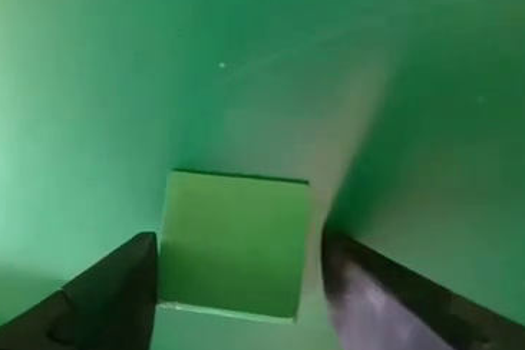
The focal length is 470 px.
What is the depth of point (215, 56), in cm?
8.2
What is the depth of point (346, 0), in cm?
7.2
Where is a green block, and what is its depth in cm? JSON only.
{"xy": [233, 243], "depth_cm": 9.4}
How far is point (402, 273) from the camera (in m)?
0.083
